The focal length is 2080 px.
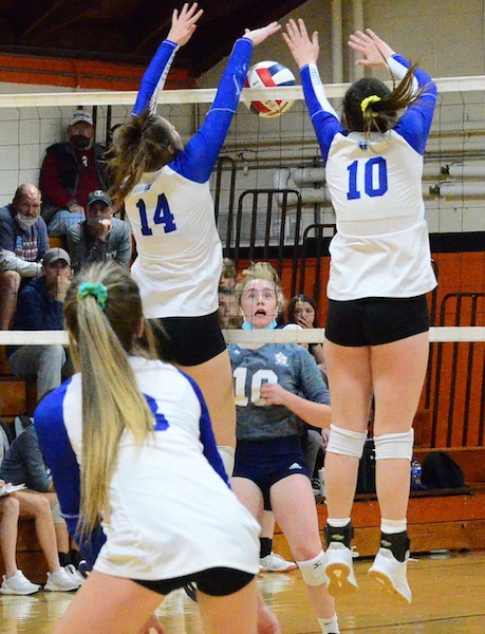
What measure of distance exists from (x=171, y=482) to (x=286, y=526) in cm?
390

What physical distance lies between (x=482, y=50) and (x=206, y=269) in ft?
39.8

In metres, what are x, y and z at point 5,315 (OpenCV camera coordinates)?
(-1.71, -0.01, 15.02)

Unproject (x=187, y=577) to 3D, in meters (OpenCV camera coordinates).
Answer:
(-0.13, 0.60, 4.76)

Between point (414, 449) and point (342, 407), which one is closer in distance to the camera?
point (342, 407)

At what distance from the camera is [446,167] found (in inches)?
780

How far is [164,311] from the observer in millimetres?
8094

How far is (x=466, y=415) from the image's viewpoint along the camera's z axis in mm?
17512

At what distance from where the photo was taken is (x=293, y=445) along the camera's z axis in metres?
9.18

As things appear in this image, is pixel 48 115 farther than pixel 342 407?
Yes

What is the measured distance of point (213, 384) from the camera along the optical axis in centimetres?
813

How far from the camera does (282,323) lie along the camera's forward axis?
1475 cm

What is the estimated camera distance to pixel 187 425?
5.02 meters

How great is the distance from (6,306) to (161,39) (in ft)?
25.0

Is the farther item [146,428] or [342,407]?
[342,407]

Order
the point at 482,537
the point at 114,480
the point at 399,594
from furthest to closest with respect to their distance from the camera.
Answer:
1. the point at 482,537
2. the point at 399,594
3. the point at 114,480

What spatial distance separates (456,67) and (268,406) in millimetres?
11313

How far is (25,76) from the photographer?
21.1 m

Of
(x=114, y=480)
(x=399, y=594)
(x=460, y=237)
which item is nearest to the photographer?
(x=114, y=480)

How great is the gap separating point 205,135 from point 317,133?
432 millimetres

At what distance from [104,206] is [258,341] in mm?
6774

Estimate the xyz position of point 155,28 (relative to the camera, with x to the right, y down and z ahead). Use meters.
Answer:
(-0.89, -2.98, 21.41)

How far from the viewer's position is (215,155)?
7.92 meters
